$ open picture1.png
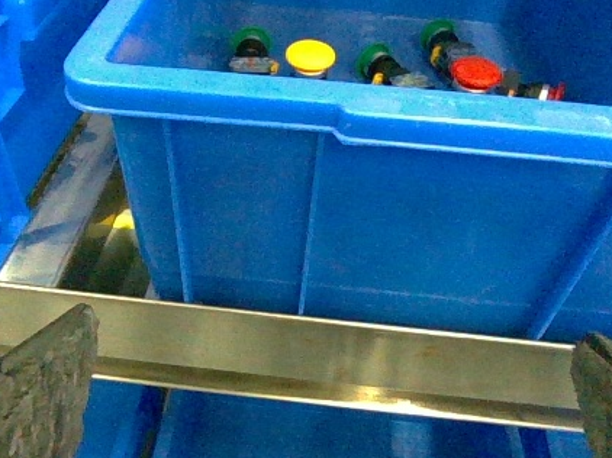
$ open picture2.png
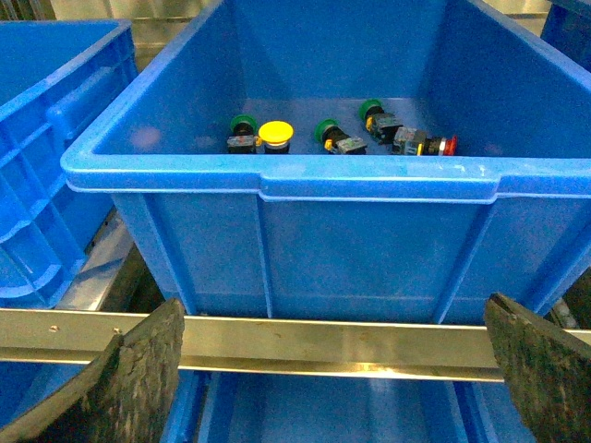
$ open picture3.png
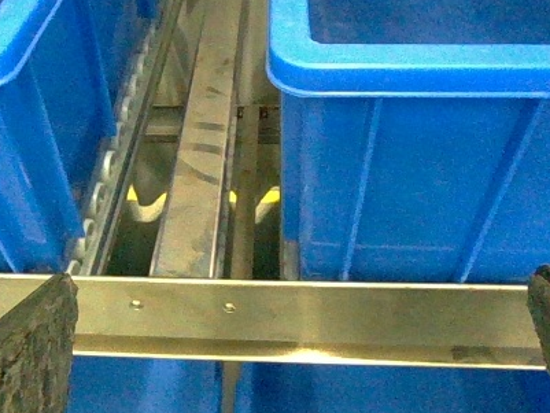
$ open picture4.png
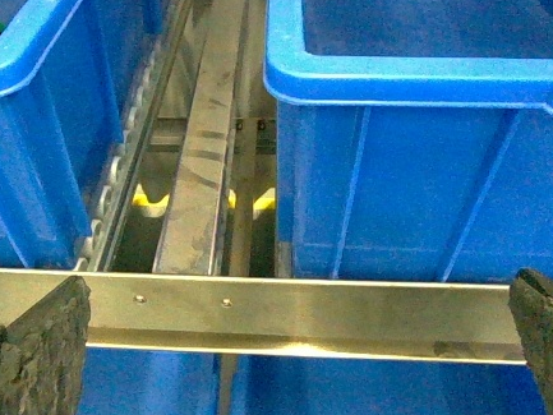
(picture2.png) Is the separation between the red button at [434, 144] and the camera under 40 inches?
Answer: yes
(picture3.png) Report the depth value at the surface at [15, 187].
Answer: 10.8 inches
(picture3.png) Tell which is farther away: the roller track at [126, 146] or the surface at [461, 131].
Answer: the roller track at [126, 146]
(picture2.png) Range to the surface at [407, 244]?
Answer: 9.0 inches
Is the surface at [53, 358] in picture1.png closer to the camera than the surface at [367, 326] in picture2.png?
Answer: yes
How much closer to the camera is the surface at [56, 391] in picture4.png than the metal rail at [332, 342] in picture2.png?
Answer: 7.8 inches
